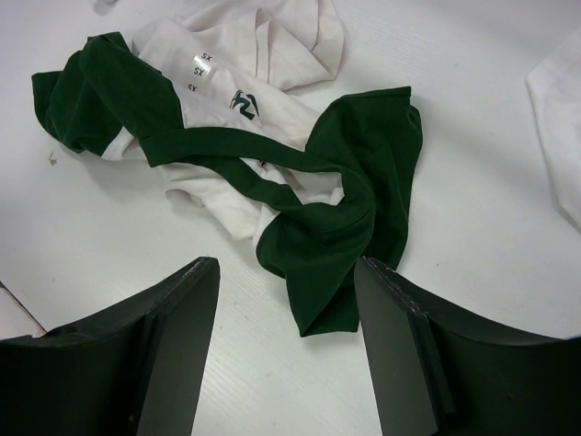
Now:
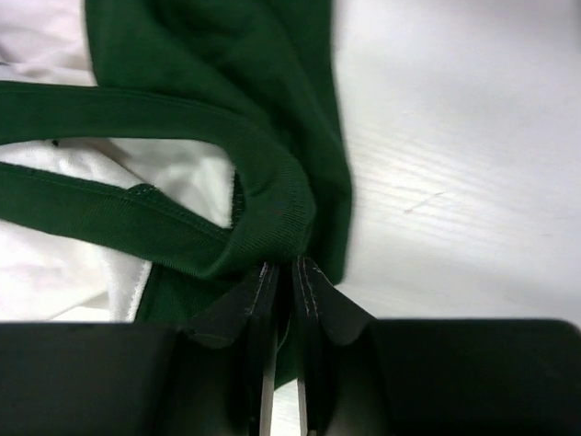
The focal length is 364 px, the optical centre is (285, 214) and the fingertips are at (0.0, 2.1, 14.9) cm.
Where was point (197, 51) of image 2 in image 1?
[352, 151]
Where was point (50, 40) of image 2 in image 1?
[284, 133]
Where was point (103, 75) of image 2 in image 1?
[310, 149]
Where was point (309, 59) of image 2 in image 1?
[400, 171]
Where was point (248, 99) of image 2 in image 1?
[366, 176]
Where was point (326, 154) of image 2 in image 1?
[397, 214]
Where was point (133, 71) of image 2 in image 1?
[326, 151]
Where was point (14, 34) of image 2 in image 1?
[270, 127]
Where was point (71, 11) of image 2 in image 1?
[298, 125]
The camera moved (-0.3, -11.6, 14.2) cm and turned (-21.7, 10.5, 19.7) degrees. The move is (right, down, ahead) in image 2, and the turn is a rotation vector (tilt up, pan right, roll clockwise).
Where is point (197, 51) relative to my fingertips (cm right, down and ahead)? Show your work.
Same point in image 1: (352, 151)
Lens distortion: small
With the camera's turn undone = (352, 151) rotated by (21.7, -10.5, -19.7) degrees = (235, -16)
Disparity in y = -16 − 51 = -67 px
Pixels from centre = -16 − 214 = -230 px
Depth = (focal length × move down − pixels from centre × move ahead) ÷ disparity = (364 × (-11.6) − (-230) × 14.2) ÷ (-67) = (-4222.4 − (-3266)) ÷ (-67) = -956.4 ÷ (-67) = 14.3 cm
Right of the camera ≈ -3.5 cm
Down from the camera ≈ -6.5 cm
Offset = (right, down, depth) − fingertips = (-3.5, -6.5, 14.3) − (0.0, 2.1, 14.9) = (-3.5, -8.6, -0.6) cm
Would the fingertips close on that exact spot? no
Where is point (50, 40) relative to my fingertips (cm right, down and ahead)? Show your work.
Same point in image 1: (284, 133)
Lens distortion: small
With the camera's turn undone = (284, 133) rotated by (21.7, -10.5, -19.7) degrees = (150, -16)
Disparity in x = 150 − 50 = 100 px
Pixels from centre = 150 − 285 = -135 px
Depth = (focal length × move right − pixels from centre × move ahead) ÷ disparity = (364 × (-0.3) − (-135) × 14.2) ÷ 100 = (-109.2 − (-1917)) ÷ 100 = 1807.8 ÷ 100 = 18.1 cm
Right of the camera ≈ -11.9 cm
Down from the camera ≈ -8.8 cm
Offset = (right, down, depth) − fingertips = (-11.9, -8.8, 18.1) − (0.0, 2.1, 14.9) = (-11.9, -10.9, 3.2) cm
Would the fingertips close on that exact spot? no
